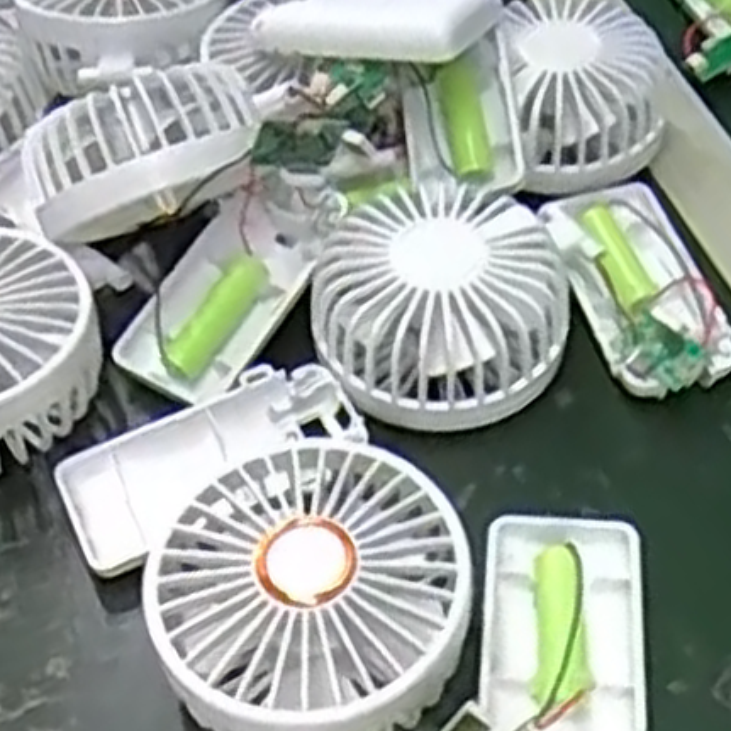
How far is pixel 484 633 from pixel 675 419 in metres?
0.112

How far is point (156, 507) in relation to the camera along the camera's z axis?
0.401m

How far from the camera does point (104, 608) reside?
382 mm

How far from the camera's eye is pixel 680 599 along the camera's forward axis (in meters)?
0.371

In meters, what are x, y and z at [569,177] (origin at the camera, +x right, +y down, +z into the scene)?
(0.080, -0.074, 0.477)

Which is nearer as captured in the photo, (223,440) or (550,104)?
(223,440)

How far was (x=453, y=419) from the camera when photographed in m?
0.405

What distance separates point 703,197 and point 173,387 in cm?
22.5

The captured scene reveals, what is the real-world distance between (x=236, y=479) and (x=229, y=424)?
0.051 meters

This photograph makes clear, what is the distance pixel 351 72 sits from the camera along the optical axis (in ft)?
1.501

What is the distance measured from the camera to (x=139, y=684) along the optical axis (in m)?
0.363

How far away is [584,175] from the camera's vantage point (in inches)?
18.82

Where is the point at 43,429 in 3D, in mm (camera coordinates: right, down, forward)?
(-108, 21, 419)

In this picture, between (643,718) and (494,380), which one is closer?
(643,718)

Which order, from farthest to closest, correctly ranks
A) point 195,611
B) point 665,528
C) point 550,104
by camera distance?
point 550,104 > point 665,528 > point 195,611

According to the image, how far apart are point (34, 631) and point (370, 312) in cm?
14.2

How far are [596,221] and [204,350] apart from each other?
0.156 m

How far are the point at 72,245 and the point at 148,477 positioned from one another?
0.323 feet

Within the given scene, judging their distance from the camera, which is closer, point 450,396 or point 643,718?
point 643,718

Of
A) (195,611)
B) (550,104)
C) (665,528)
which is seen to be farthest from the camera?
(550,104)

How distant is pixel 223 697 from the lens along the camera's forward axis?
31.5cm

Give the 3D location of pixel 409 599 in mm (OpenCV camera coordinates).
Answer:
(12, 63, 331)

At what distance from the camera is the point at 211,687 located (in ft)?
1.036
